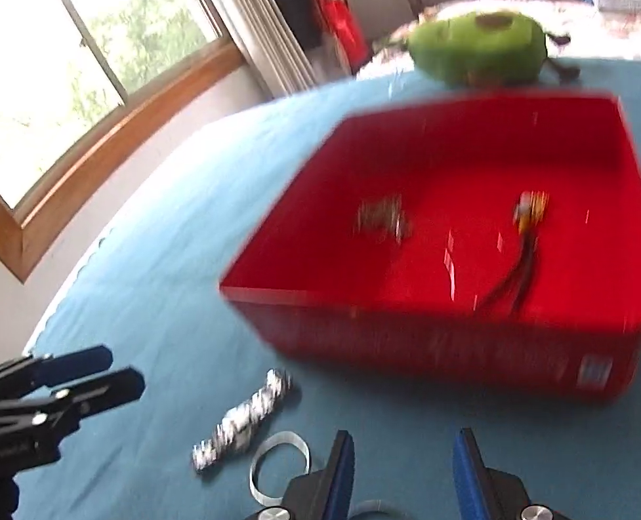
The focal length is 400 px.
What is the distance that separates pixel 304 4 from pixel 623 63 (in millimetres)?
2130

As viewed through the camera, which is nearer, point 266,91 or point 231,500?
point 231,500

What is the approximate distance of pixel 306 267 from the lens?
335 millimetres

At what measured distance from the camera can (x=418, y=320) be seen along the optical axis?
0.171 meters

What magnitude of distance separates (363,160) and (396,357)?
24.4 cm

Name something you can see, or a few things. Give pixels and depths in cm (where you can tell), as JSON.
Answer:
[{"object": "silver watch", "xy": [241, 429], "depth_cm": 25.1}, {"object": "silver chain", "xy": [382, 216]}, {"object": "gold charm", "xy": [524, 245], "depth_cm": 25.3}, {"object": "green avocado plush", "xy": [476, 48], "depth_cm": 42.0}, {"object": "red tray", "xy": [441, 345], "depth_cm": 17.6}]

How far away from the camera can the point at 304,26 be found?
2105 mm

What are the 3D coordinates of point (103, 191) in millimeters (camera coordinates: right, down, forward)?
(-866, -304, 1431)

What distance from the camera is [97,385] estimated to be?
7.13 inches

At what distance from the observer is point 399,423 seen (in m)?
0.208

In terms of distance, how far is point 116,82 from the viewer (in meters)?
1.514

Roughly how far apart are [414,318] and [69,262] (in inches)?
59.98

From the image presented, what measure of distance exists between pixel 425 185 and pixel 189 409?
0.912 ft

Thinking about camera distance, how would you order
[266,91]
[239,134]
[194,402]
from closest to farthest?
[194,402]
[239,134]
[266,91]

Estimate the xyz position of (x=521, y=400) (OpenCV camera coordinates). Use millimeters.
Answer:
(105, 72, 183)

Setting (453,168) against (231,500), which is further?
(453,168)

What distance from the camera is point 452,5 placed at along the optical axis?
203.7 centimetres

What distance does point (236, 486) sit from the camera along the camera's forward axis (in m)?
0.227
